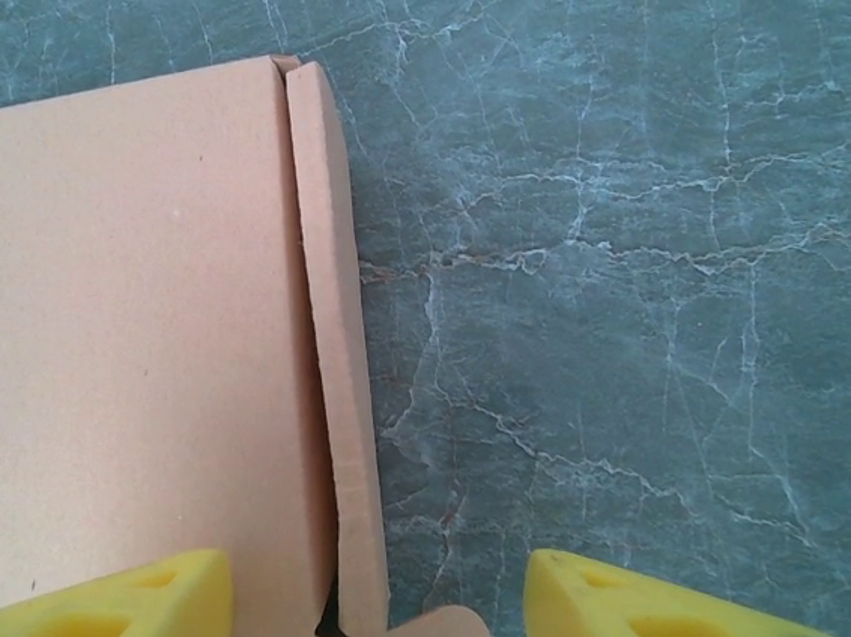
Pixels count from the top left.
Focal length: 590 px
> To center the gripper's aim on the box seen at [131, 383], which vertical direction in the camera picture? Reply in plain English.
Go up to aim at the box seen at [131, 383].
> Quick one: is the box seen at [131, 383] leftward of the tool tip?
Yes
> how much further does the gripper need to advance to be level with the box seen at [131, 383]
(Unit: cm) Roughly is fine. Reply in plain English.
About 2 cm, forward only.
